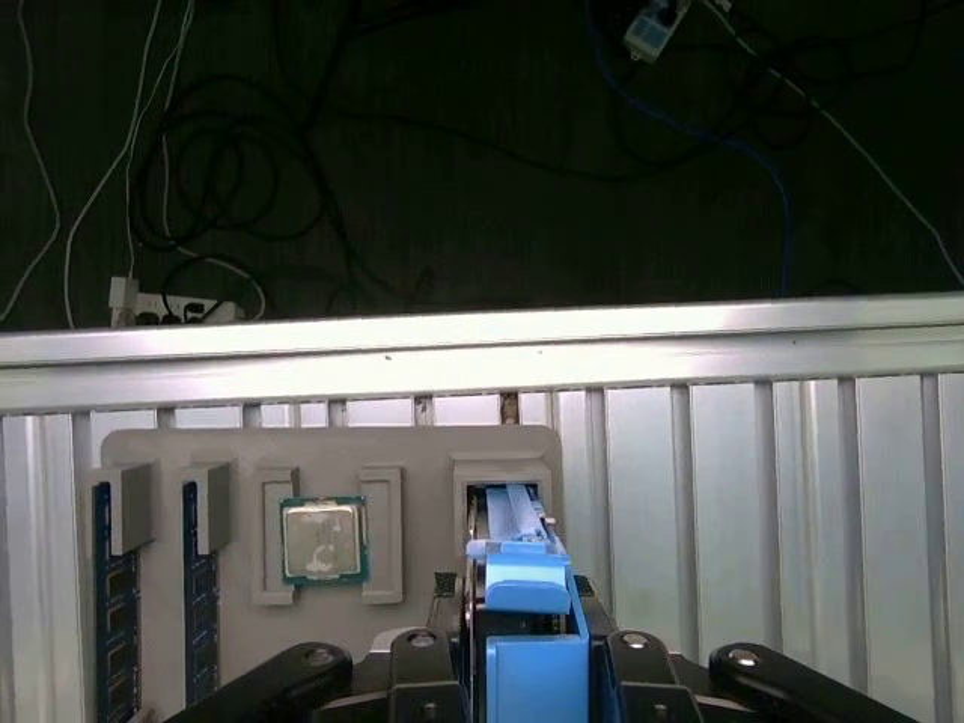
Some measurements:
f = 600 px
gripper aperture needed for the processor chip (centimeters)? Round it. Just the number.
4

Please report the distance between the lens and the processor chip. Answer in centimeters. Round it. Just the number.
26

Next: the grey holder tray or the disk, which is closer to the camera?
disk

